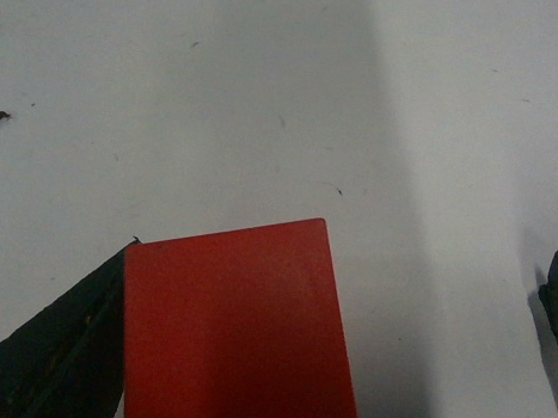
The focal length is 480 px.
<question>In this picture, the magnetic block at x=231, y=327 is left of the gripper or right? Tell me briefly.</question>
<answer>Relative to my fingers, the magnetic block at x=231, y=327 is on my left.</answer>
